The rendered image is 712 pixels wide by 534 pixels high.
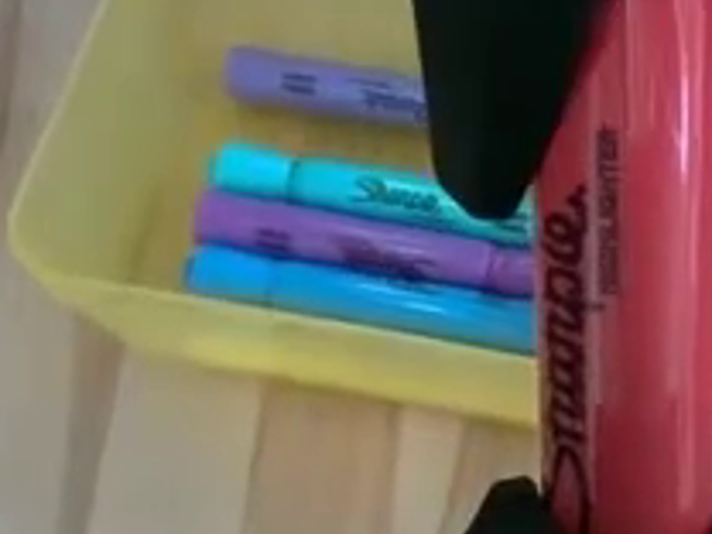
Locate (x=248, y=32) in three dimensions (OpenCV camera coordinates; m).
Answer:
(-0.033, -0.076, 0.384)

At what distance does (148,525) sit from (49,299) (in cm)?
8.2

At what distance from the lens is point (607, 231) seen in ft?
0.30

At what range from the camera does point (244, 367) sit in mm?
337

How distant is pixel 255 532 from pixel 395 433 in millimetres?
50

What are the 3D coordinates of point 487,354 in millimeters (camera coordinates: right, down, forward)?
(35, 23, 289)

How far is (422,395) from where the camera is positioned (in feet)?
1.06

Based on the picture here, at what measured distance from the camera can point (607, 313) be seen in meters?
0.09

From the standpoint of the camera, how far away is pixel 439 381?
311 millimetres

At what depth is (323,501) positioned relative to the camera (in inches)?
12.95

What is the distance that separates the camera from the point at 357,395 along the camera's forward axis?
1.108 feet

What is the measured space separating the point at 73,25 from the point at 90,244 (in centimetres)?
11.2

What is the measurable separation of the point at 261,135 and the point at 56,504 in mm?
135

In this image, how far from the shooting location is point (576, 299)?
9.3cm

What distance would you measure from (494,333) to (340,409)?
5.2 centimetres

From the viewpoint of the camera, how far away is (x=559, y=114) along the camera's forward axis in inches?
3.72

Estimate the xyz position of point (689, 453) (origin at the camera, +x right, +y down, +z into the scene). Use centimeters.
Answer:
(2.8, 1.6, 9.0)
